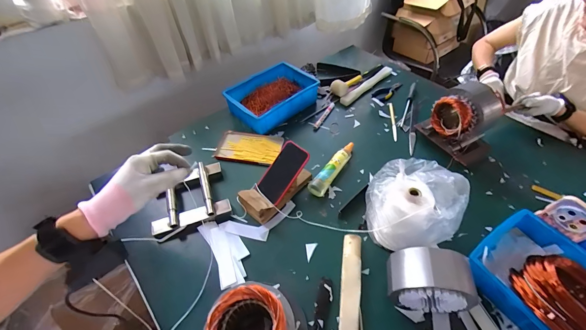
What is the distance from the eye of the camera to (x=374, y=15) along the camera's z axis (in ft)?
5.62

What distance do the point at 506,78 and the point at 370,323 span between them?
3.355 feet

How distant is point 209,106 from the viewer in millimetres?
1213

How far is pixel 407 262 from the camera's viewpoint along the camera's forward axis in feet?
1.74

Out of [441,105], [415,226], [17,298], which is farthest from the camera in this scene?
[441,105]

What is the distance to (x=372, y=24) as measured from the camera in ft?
5.68

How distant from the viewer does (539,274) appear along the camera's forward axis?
1.850 feet

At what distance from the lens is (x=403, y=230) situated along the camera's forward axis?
0.59 metres

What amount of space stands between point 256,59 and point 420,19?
951 mm

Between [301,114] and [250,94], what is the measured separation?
187mm

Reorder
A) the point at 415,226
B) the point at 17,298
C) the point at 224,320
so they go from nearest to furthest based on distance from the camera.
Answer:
the point at 17,298 → the point at 224,320 → the point at 415,226

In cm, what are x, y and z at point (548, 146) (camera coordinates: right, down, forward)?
(78.2, -5.8, 86.3)

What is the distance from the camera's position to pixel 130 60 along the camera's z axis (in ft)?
3.30

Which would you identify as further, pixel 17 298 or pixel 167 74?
pixel 167 74

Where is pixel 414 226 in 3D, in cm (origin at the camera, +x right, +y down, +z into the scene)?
(24.6, 12.5, 56.9)

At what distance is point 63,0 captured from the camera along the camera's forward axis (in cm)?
78.4

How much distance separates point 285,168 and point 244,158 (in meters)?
0.18

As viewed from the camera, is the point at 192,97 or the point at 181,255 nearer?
the point at 181,255

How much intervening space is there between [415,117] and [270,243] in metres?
0.65

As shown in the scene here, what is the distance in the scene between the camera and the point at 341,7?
4.272 ft

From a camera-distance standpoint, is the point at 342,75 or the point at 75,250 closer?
the point at 75,250

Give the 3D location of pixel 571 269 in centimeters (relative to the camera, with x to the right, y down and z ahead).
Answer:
(54.3, 20.3, 55.1)

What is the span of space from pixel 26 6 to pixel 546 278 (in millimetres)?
1375
